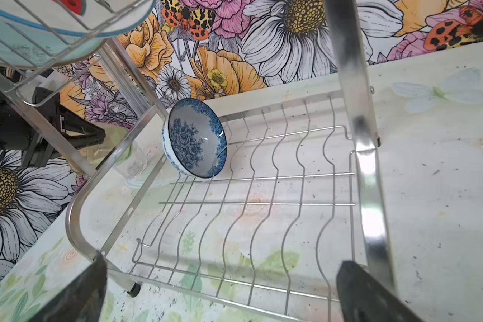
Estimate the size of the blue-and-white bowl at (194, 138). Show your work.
True span ≈ 11.3 cm
Edge pixels: (194, 99), (194, 175)
Span in the image = 175 − 99 = 76 px
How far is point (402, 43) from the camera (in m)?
0.452
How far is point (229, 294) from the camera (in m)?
0.281
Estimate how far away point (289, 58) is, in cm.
56.4
